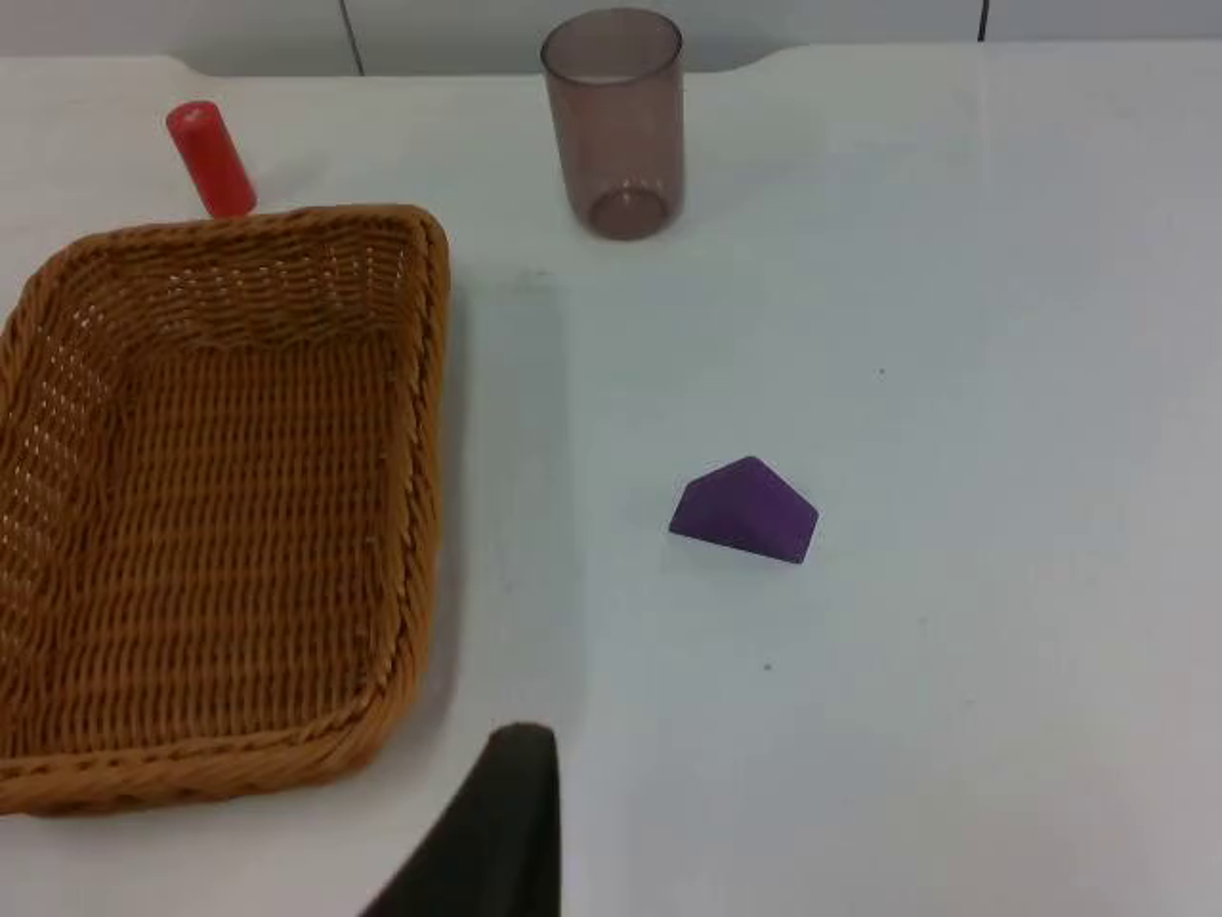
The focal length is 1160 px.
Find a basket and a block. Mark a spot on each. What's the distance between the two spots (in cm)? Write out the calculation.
Basket: at (411, 478), depth ≈ 44.8 cm
Block: at (743, 509), depth ≈ 46.1 cm
Difference in the image plane ≈ 13.0 cm
Depth difference = 46.1 − 44.8 = 1.3 cm
Straight-line distance = √(difference in the image plane² + depth difference²) = √(13.0² + 1.3²) = 13.1 cm
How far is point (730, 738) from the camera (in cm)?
42.7
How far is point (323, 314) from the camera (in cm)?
57.8
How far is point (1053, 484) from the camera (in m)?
0.49
